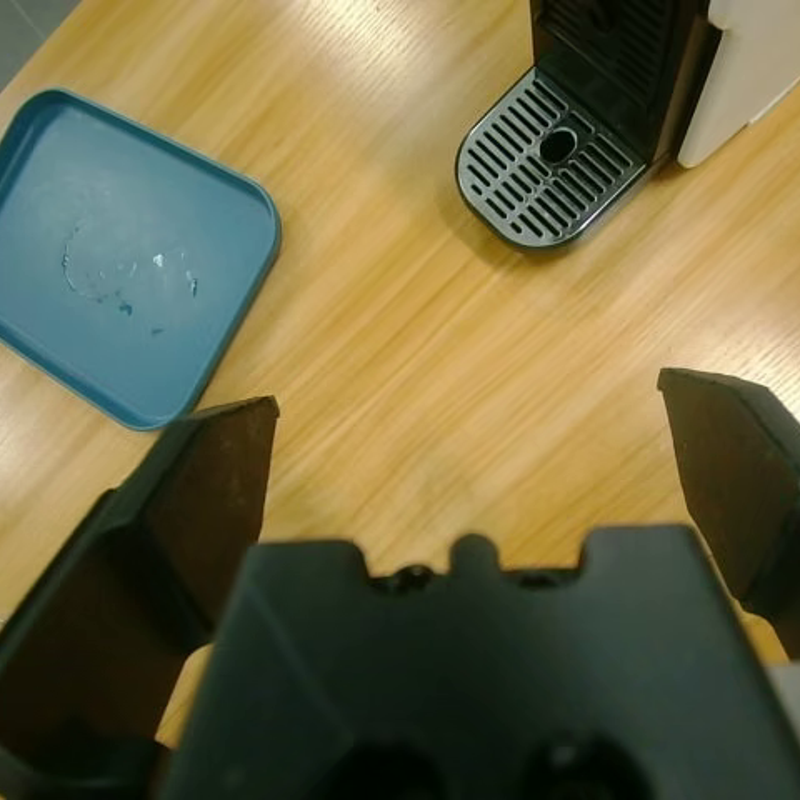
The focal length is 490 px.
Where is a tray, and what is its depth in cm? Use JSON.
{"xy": [110, 250], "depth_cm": 32.4}
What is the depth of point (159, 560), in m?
0.075
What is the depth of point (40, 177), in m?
0.338
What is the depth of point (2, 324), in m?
0.336
